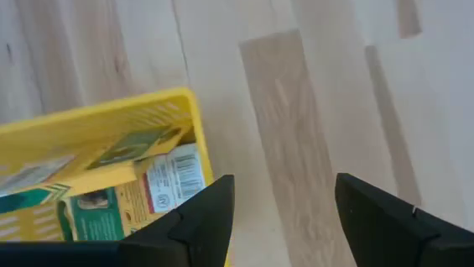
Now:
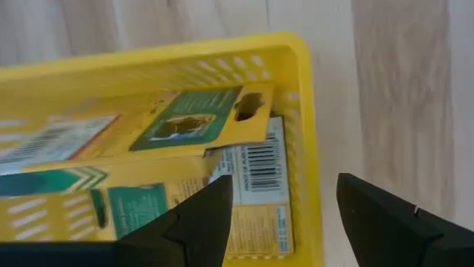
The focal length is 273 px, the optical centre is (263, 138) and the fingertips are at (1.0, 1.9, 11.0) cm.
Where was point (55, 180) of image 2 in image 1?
[32, 197]
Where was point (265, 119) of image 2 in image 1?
[176, 140]
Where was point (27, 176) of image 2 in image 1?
[12, 197]
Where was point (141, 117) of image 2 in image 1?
[95, 152]
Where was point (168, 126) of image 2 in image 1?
[112, 154]
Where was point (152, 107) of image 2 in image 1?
[103, 145]
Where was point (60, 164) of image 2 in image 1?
[38, 185]
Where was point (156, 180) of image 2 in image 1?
[104, 186]
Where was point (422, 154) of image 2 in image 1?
[307, 159]
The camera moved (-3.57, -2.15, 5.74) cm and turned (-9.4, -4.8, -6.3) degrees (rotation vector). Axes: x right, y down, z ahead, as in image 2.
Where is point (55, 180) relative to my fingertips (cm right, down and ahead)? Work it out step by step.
In image 1: (32, 197)
Lens distortion: small
With the camera's turn undone = (32, 197) rotated by (9.4, 4.8, 6.3) degrees = (69, 127)
Disparity in y = 127 - 180 = -53 px
Pixels from centre = 127 - 138 = -11 px
Depth = (focal length × move down - pixels from centre × move ahead) / disparity = (273 × (-2.15) - (-11) × 5.74) / (-53) = (-586.95 - (-63.14)) / (-53) = -523.81 / (-53) = 9.9 cm
Right of the camera = (x - centre x) × depth / focal length = (55 - 263) × 9.9 / 273 = -7.5 cm
Down from the camera = (y - centre y) × depth / focal length = (180 - 138) × 9.9 / 273 = 1.5 cm
Offset = (right, down, depth) - fingertips = (-7.5, 1.5, 9.9) - (1.0, 1.9, 11.0) = (-8.5, -0.4, -1.1) cm
Is that point where the fingertips would close? no
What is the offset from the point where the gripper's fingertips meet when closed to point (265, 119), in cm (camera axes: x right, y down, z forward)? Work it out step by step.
In image 1: (176, 140)
Lens distortion: small
With the camera's turn undone = (176, 140) rotated by (9.4, 4.8, 6.3) degrees = (202, 87)
Disparity in x = 202 - 265 = -63 px
Pixels from centre = 202 - 263 = -61 px
Depth = (focal length × move right - pixels from centre × move ahead) / disparity = (273 × (-3.57) - (-61) × 5.74) / (-63) = (-974.61 - (-350.14)) / (-63) = -624.47 / (-63) = 9.9 cm
Right of the camera = (x - centre x) × depth / focal length = (265 - 263) × 9.9 / 273 = 0.1 cm
Down from the camera = (y - centre y) × depth / focal length = (119 - 138) × 9.9 / 273 = -0.7 cm
Offset = (right, down, depth) - fingertips = (0.1, -0.7, 9.9) - (1.0, 1.9, 11.0) = (-0.9, -2.6, -1.1) cm
Is that point where the fingertips would close? no
